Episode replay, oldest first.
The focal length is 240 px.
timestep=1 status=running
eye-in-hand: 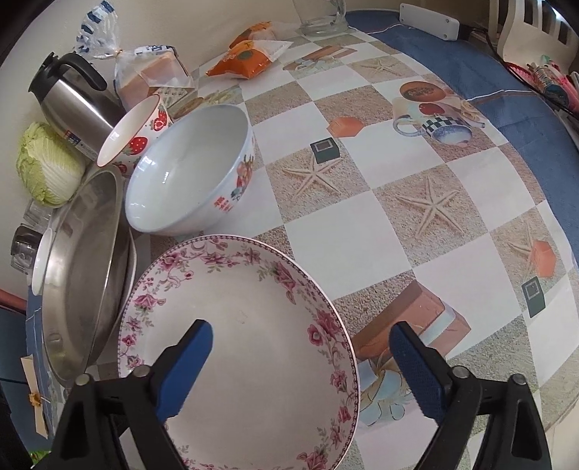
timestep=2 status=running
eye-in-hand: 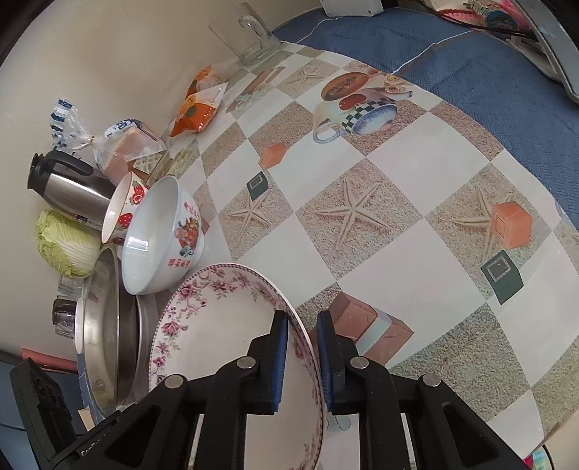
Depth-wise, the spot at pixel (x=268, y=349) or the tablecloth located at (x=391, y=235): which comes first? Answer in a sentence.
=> Between the tablecloth located at (x=391, y=235) and the spot at pixel (x=268, y=349), the nearer to the camera turns out to be the spot at pixel (x=268, y=349).
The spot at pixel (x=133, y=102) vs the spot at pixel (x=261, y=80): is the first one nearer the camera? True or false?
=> False
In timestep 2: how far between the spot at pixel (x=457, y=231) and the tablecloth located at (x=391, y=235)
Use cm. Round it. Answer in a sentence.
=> The spot at pixel (x=457, y=231) and the tablecloth located at (x=391, y=235) are 4 cm apart.
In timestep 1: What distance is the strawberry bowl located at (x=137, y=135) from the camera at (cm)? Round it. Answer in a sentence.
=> The camera is separated from the strawberry bowl located at (x=137, y=135) by 19 cm.
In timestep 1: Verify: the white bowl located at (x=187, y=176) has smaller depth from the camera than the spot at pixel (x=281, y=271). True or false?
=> False
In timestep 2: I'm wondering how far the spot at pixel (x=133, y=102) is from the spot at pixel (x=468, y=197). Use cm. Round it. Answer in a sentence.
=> The distance separating the spot at pixel (x=468, y=197) and the spot at pixel (x=133, y=102) is roughly 60 cm.
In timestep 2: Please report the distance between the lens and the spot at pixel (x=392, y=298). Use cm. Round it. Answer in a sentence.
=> The estimated depth of the spot at pixel (x=392, y=298) from the camera is 12 cm.
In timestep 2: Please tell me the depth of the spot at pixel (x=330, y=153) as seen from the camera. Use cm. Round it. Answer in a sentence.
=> Looking through the camera, the spot at pixel (x=330, y=153) is about 18 cm away.
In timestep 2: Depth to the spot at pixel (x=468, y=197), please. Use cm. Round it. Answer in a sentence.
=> Judging by eye, the spot at pixel (x=468, y=197) is 11 cm from the camera.
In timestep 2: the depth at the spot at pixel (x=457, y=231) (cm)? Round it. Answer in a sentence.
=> The spot at pixel (x=457, y=231) sits 11 cm from the camera.
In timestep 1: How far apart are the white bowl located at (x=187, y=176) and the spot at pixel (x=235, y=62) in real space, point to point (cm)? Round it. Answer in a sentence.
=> A string stretched from the white bowl located at (x=187, y=176) to the spot at pixel (x=235, y=62) would measure 19 cm.
